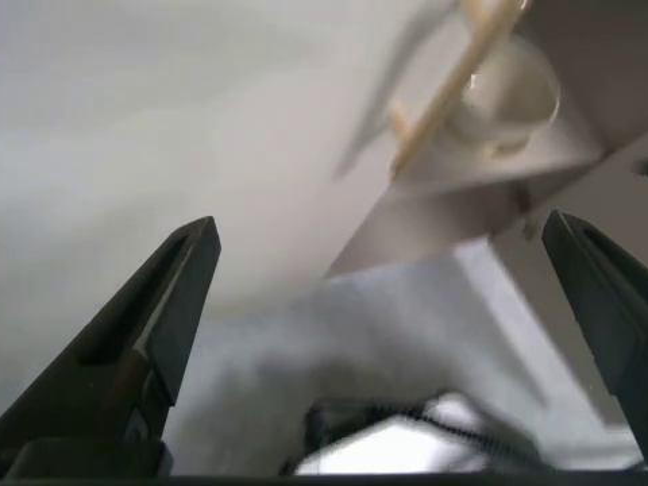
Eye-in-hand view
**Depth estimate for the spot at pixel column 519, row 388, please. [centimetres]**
84.8 centimetres.

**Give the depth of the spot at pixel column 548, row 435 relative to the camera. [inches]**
32.5 inches.

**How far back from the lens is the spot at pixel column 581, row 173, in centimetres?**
64.5 centimetres.

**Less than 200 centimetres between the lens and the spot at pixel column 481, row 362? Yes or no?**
Yes.

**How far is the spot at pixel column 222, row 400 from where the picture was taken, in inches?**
28.4 inches.

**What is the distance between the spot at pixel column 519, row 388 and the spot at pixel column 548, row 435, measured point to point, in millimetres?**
104 millimetres.

